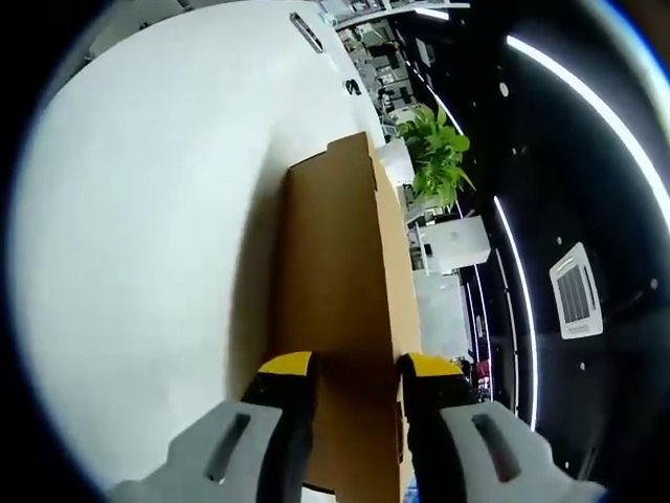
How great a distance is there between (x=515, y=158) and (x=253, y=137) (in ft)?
12.383

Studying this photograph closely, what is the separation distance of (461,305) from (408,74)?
19.580ft

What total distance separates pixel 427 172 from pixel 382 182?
52.6cm

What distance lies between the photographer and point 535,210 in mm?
2376

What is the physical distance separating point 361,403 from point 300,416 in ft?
0.145

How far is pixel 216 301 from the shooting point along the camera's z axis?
0.118 metres

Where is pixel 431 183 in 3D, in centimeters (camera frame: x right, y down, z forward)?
(26.4, -23.7, 66.6)

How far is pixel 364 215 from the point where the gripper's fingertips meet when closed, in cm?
8.4

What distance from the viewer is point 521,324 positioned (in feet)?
11.021

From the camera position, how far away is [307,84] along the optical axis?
312mm

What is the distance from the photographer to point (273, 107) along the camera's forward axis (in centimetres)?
20.8

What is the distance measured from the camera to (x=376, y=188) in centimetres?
15.7

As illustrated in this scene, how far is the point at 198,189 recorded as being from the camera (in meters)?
0.115

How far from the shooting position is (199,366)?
0.092m

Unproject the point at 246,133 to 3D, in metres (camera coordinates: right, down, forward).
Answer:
(-0.097, -0.112, 0.163)

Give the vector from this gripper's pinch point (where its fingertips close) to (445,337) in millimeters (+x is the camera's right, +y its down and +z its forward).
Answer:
(460, 357, 859)

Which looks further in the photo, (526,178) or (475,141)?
(475,141)

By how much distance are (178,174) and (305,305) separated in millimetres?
120

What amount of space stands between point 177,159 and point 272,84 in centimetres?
19.7

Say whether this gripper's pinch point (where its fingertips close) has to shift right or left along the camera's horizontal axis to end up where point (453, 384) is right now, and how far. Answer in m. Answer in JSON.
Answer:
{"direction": "right", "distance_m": 0.030}

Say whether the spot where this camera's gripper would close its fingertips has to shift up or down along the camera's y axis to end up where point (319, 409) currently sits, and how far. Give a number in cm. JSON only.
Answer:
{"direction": "down", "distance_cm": 2.8}

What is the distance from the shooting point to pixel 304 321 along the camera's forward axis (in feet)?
0.426

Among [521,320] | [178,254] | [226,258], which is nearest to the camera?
[178,254]

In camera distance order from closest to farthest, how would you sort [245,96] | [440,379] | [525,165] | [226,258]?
[440,379], [226,258], [245,96], [525,165]

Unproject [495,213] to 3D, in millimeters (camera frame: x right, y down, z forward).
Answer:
(3042, -902, 3888)

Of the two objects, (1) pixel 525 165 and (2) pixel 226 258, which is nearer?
(2) pixel 226 258

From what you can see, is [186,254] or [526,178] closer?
[186,254]
